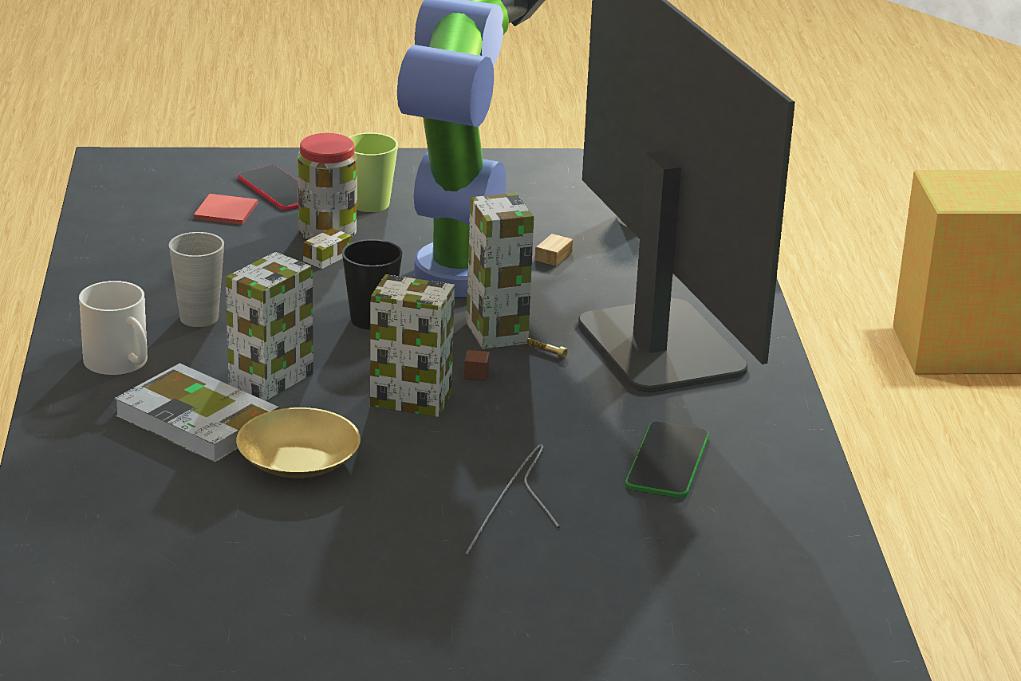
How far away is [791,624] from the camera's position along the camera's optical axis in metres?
2.475

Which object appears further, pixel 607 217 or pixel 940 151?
pixel 940 151

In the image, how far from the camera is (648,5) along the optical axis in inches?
113.68

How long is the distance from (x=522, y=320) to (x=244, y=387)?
15.38 inches

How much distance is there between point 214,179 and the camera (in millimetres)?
3443

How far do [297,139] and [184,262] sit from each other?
2.505 metres

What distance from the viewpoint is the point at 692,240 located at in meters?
2.869

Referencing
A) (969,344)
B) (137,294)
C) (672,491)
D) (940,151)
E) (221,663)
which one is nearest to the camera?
(221,663)

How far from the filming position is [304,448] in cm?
275.5

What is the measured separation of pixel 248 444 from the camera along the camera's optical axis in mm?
2732

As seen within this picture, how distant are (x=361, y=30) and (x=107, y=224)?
9.505 ft

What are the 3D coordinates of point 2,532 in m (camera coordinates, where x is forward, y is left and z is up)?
(2.579, 0.588, -0.222)

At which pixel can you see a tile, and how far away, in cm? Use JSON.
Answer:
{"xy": [226, 209], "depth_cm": 333.4}

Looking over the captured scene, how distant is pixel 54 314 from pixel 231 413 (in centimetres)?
40.2

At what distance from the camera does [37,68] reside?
5.780 metres

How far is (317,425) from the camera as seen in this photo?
2.780 meters

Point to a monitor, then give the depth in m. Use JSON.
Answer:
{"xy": [684, 191], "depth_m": 2.870}

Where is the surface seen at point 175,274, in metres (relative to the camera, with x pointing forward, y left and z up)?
(2.994, 0.450, 0.088)

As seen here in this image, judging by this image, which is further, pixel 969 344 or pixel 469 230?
pixel 969 344
